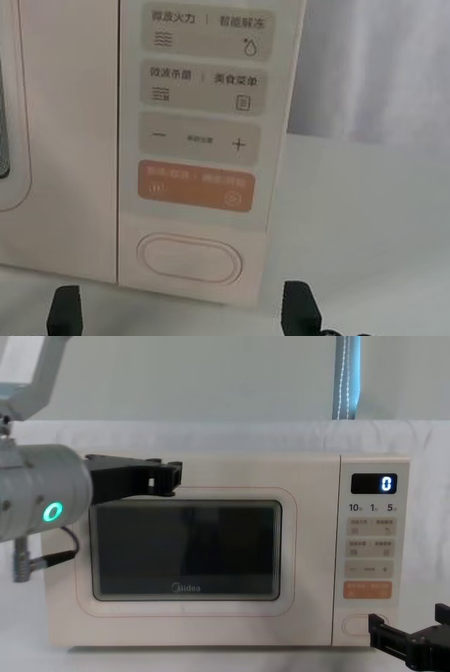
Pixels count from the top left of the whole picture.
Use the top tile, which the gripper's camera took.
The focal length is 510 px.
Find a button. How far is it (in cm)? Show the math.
Location: (191, 258)
Edges: (137, 250), (241, 265)
Size in the image = √((241 − 137)² + (265 − 250)²) = 105 px
True size ≈ 5.8 cm
Distance = focal length × true size / size in the image = 510 × 5.8 / 105 = 28.2 cm
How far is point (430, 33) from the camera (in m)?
0.548
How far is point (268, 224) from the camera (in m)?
0.262
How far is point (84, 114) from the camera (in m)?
0.257
